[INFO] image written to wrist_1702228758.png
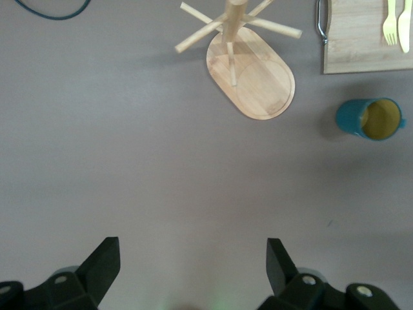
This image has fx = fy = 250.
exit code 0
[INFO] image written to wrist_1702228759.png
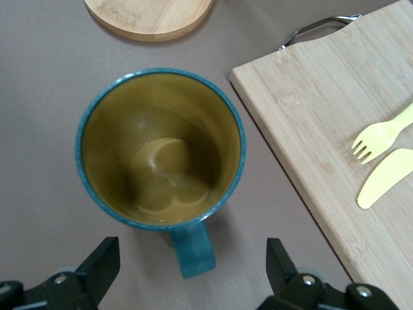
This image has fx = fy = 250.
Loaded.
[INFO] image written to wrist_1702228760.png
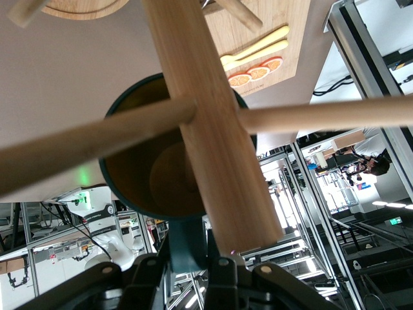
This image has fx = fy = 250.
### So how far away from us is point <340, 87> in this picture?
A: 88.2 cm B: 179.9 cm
A

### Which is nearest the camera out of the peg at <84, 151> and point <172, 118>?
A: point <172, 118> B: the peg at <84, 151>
B

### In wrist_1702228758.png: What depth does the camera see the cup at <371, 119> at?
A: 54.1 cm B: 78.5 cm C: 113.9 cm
A

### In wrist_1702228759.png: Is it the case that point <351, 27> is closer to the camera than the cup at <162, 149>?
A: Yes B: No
B

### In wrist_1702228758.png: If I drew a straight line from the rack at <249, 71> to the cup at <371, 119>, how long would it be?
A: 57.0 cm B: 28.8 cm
B

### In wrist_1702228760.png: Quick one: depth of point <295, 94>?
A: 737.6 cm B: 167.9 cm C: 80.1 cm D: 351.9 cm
C

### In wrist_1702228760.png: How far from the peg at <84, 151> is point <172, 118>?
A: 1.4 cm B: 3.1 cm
B

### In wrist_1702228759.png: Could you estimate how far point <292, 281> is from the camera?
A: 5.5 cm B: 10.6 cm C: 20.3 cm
B

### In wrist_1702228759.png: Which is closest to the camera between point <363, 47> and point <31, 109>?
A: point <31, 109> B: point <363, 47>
A

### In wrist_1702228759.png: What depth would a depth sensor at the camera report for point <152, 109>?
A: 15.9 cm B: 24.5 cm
A

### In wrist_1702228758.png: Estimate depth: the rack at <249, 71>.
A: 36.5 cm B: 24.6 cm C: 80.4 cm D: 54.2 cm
D

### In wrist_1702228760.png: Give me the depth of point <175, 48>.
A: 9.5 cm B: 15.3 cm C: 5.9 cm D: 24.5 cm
A

